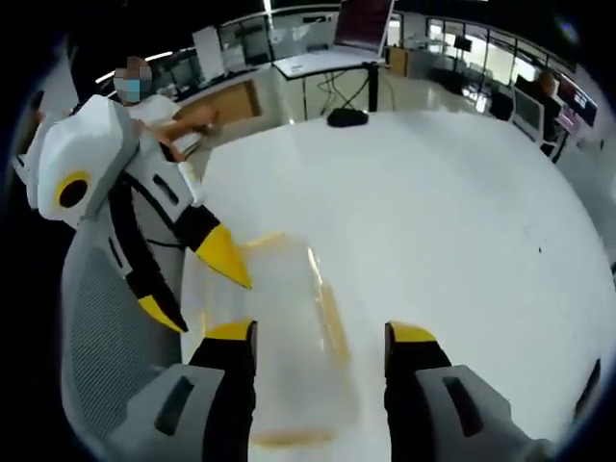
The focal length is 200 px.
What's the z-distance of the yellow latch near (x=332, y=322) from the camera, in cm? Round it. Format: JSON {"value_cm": 20}
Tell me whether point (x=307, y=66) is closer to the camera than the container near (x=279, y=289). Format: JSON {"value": false}
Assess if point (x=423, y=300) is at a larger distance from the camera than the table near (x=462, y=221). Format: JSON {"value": false}
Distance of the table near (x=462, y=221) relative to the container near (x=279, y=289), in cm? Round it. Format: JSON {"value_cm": 27}
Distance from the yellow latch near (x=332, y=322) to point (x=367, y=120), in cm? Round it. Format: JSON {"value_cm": 44}
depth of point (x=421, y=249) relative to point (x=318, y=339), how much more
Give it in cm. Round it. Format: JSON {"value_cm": 4}
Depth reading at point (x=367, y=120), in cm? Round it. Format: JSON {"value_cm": 42}
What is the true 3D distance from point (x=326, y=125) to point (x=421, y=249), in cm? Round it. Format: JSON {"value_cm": 36}
